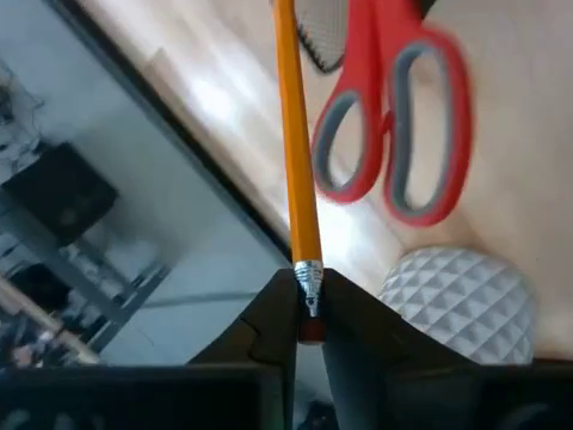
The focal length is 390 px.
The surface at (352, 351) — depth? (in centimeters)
Maybe 6.9 cm.
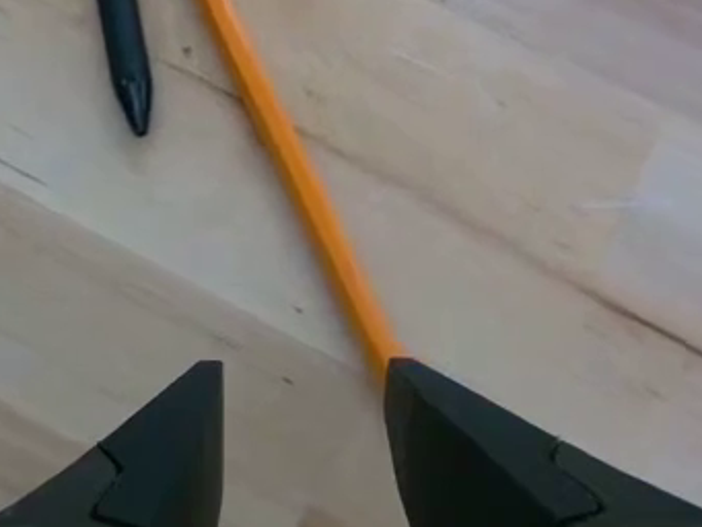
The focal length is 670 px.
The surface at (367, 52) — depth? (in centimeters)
Maybe 17.0 cm.
